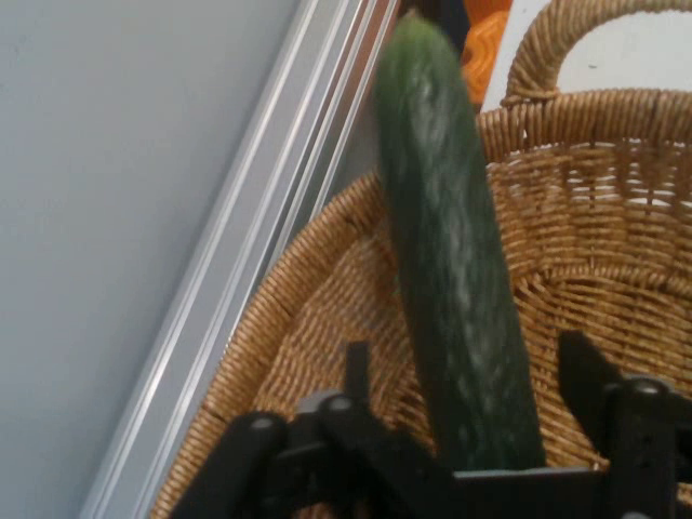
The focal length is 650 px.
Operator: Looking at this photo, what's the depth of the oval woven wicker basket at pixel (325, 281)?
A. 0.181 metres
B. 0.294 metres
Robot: B
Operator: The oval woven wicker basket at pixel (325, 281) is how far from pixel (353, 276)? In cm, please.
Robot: 1.2 centimetres
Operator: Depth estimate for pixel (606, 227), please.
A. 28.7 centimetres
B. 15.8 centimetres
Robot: A
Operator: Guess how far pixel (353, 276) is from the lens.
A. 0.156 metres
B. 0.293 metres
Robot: B
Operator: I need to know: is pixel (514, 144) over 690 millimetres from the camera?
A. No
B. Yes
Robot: A
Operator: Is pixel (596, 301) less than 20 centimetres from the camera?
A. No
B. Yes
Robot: A
